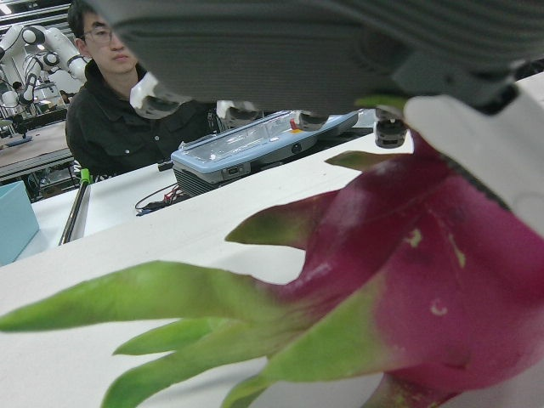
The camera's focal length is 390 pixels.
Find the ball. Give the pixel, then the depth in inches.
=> I can't tell, because I don't see any ball.
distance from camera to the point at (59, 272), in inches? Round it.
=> ~15 in
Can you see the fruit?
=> yes
